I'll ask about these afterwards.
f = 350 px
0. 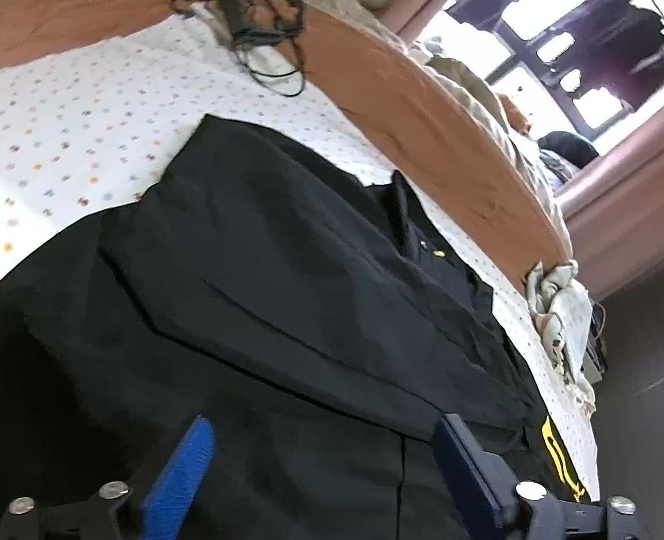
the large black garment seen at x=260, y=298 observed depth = 22.1 cm.
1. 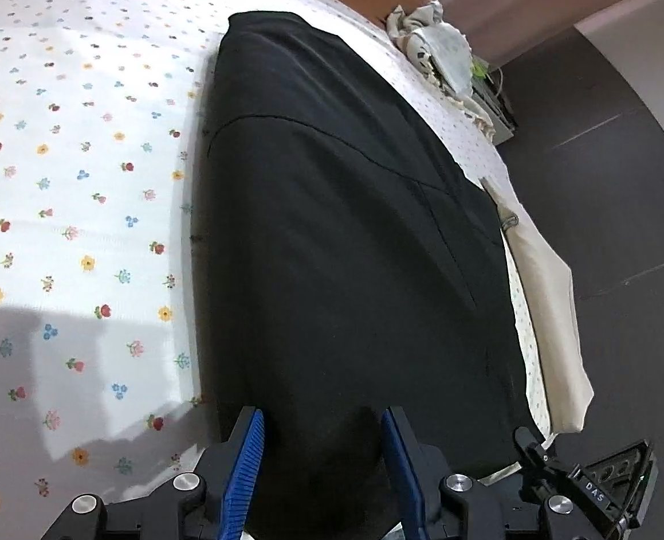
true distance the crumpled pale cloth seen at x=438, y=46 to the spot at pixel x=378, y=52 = 25.4 cm.
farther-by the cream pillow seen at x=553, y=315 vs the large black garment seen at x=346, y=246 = 25.8 cm.
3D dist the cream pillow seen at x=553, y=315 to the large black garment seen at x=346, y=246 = 40.7 cm.
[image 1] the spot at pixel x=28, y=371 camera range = 9.5 cm.
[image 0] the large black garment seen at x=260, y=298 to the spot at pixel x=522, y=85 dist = 232.0 cm.
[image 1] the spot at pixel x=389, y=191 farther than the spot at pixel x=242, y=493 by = 13.8 cm.
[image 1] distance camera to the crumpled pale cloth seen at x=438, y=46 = 67.0 cm.
